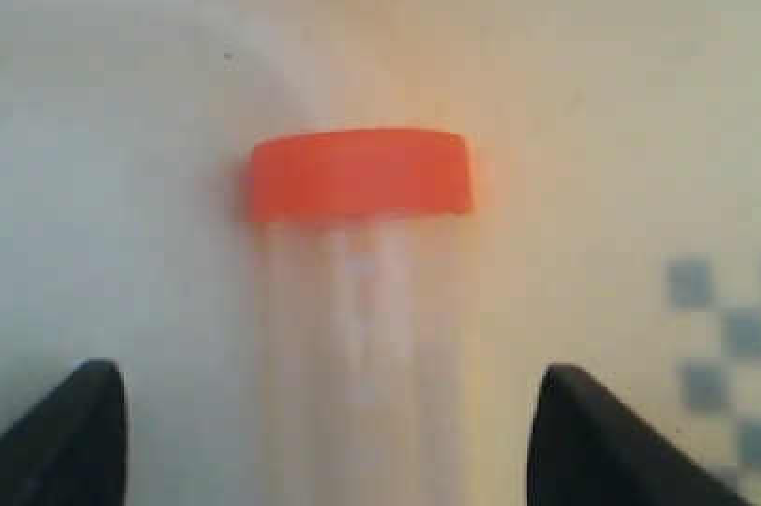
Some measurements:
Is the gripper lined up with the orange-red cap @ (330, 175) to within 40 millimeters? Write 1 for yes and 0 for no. 1
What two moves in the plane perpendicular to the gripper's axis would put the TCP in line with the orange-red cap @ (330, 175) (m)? left by 0.001 meters, up by 0.028 meters
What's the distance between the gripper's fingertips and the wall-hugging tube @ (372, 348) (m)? 0.022 meters
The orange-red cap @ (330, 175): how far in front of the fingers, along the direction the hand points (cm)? 1.7 centimeters
